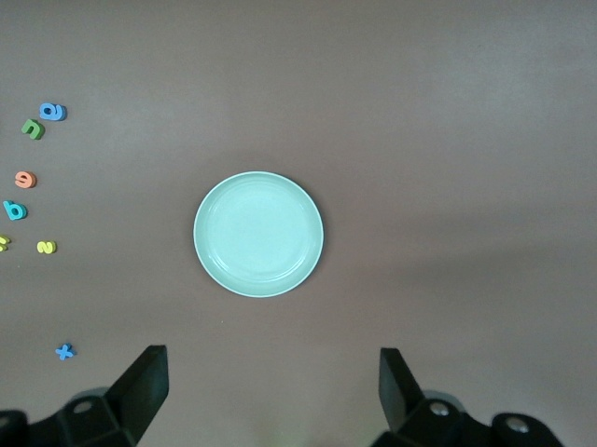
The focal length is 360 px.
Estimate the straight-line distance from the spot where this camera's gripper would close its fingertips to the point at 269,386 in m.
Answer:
0.52

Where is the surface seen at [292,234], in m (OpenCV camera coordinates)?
(-0.013, 0.015, 0.574)

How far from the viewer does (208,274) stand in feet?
1.95

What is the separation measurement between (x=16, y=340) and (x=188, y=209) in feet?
1.28

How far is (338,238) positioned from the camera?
0.58m

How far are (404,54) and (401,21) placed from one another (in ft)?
0.15

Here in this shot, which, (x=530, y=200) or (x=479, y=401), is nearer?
(x=530, y=200)

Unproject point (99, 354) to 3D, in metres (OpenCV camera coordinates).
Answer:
(-0.352, 0.226, 0.625)

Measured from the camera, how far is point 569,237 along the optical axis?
1.896 feet

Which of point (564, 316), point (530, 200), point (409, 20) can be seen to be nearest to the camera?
point (409, 20)

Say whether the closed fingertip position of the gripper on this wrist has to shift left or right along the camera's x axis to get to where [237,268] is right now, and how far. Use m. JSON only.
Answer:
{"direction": "left", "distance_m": 0.092}

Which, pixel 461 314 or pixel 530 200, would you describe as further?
pixel 461 314

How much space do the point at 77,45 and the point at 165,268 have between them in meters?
0.36

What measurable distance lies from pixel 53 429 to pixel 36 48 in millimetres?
621

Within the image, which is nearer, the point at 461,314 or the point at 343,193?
the point at 343,193

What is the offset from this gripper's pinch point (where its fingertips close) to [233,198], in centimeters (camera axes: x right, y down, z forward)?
(-9.4, -10.1, 40.0)

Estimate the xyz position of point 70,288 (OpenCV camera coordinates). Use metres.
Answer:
(-0.387, 0.107, 0.601)

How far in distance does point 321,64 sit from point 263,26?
9.9 centimetres

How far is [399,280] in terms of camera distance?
594 mm

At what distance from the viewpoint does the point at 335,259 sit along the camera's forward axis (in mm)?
587

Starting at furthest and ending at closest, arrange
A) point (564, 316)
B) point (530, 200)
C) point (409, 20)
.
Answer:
1. point (564, 316)
2. point (530, 200)
3. point (409, 20)

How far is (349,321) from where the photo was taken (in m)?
0.61

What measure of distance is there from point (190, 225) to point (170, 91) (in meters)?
0.21

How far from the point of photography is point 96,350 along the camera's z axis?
24.55 inches

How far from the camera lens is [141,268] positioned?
1.947 ft

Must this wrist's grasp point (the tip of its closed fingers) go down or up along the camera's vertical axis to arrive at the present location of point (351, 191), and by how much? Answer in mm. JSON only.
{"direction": "up", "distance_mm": 112}

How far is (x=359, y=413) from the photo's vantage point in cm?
64.2
